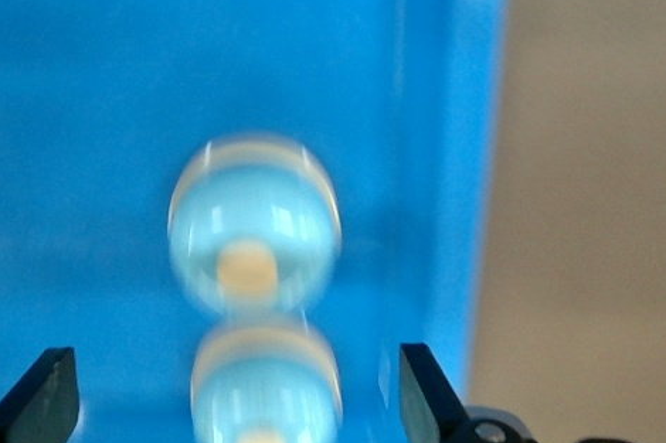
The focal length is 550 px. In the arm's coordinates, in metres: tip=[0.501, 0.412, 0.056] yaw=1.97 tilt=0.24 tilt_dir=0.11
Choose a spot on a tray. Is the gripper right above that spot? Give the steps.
Tray: at (41, 30)
Going straight down, the gripper lands at: (245, 312)
Gap right in the image ≈ -0.073 m
Gap up in the image ≈ 0.088 m
Image right, in the arm's axes = (cos(yaw), sin(yaw)) = (cos(1.97), sin(1.97)) = (-0.389, 0.921)
Image up, in the arm's axes = (-sin(yaw), cos(yaw)) = (-0.921, -0.389)
Move = gap right × image right + gap up × image up = -0.073 × (-0.389, 0.921) + 0.088 × (-0.921, -0.389) = (-0.053, -0.101) m
Goal = tip + move = (0.501, 0.412) + (-0.053, -0.101) = (0.448, 0.311) m
Length of the move = √((-0.053)² + (-0.101)²) = 0.114 m
Lined up (within 0.02 m)? 0.114 ≥ 0.02, so no
